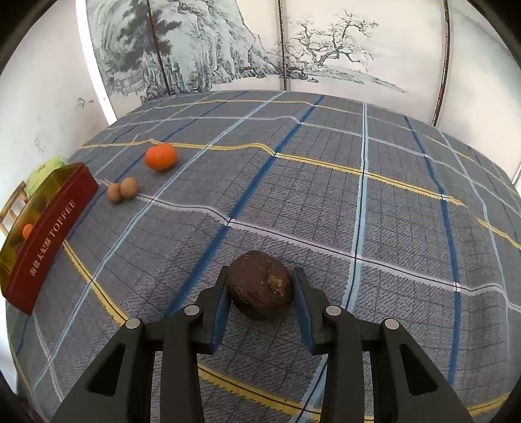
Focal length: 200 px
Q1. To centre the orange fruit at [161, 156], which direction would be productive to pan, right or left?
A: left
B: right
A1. A

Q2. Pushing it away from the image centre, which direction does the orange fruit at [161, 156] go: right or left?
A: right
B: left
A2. B

